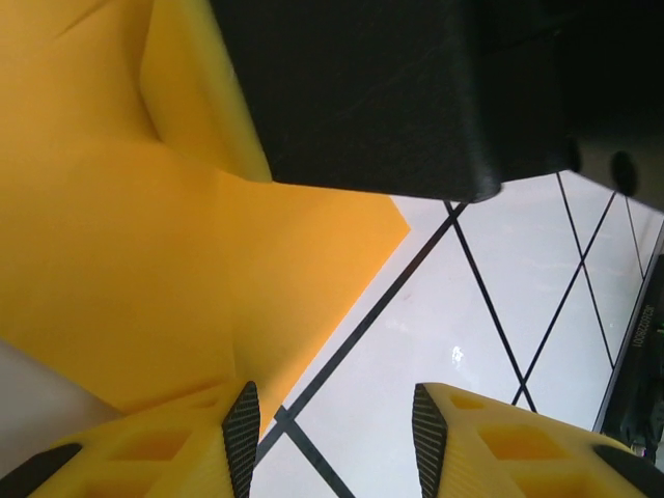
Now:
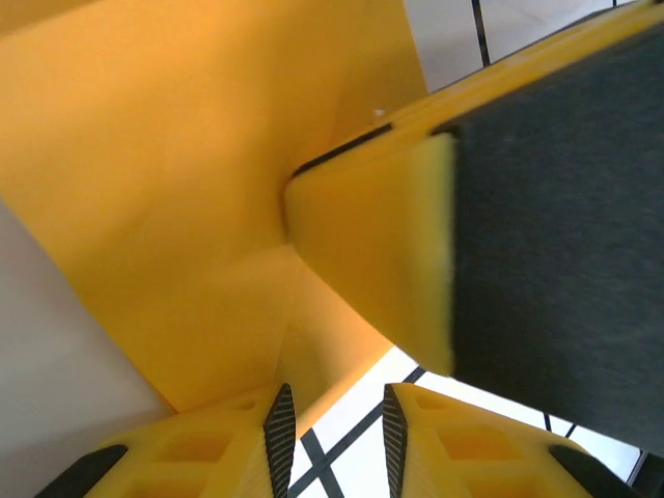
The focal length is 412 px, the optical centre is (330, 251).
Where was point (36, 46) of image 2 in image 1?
out of view
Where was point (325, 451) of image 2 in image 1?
[287, 408]
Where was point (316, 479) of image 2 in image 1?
[283, 434]
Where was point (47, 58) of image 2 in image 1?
out of view
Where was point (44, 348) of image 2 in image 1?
out of view
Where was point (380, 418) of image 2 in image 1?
[336, 370]
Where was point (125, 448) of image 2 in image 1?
on the gripper
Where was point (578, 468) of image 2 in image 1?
on the gripper
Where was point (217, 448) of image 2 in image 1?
on the gripper
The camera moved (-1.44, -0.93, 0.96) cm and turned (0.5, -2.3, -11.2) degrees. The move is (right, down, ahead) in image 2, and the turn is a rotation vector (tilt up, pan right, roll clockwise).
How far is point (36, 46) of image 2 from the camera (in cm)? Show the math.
In image 1: out of view, so can't triangulate
Estimated depth ≈ 5.8 cm
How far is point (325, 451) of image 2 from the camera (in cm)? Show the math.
In image 1: (287, 408)
Lens distortion: small
Corrected for the turn = (287, 408) rotated by (-0.5, 2.3, 11.2) degrees = (274, 402)
Parallax in x = 274 − 325 = -51 px
Pixels from centre = 274 − 330 = -56 px
Depth = (focal length × move right − pixels from centre × move ahead) ÷ parallax = (412 × (-1.44) − (-56) × 0.96) ÷ (-51) = (-593.28 − (-53.76)) ÷ (-51) = -539.52 ÷ (-51) = 10.6 cm
